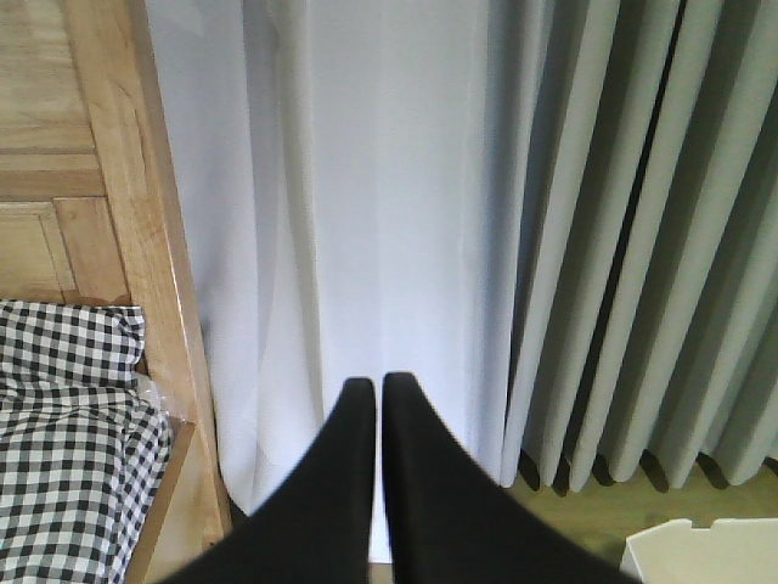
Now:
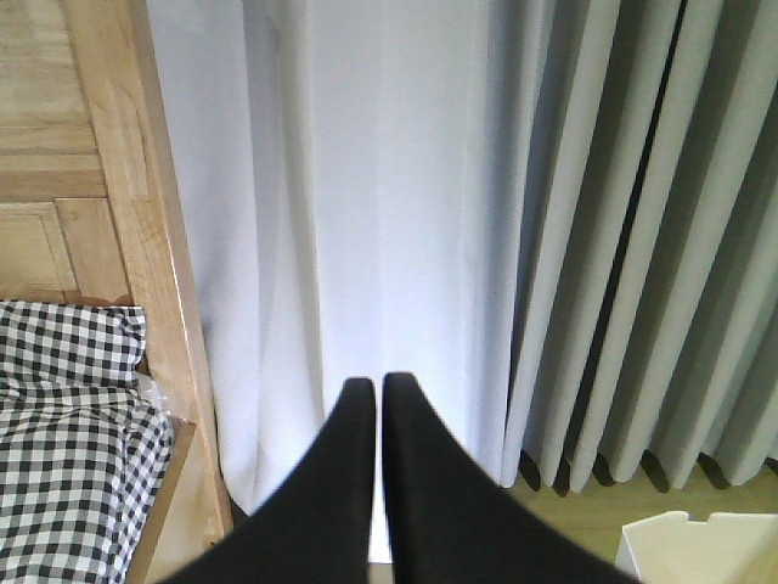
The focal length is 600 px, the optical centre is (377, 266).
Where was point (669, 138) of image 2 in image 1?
[669, 136]
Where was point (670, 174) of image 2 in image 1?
[670, 173]
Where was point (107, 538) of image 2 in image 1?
[106, 538]
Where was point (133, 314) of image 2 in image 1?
[131, 314]
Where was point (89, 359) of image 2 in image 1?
[87, 359]
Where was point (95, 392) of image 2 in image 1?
[94, 392]
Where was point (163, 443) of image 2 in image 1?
[162, 443]
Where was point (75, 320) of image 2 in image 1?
[74, 320]
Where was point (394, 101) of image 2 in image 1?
[393, 100]
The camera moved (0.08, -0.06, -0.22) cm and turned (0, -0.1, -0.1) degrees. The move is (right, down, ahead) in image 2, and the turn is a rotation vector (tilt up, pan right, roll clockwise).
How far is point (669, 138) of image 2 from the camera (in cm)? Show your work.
Same point in image 1: (669, 136)
Lens distortion: small
Without the rotation = (669, 136) rotated by (0, 0.1, 0.1) degrees = (671, 136)
Shift in x = 671 - 669 = 2 px, too small to triangulate
Estimated depth ≈ 87.5 cm
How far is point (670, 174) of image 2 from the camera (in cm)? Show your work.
Same point in image 1: (670, 173)
Lens distortion: small
Without the rotation = (670, 173) rotated by (0, 0.1, 0.1) degrees = (671, 173)
Shift in x = 671 - 670 = 1 px, too small to triangulate
Estimated depth ≈ 90.9 cm
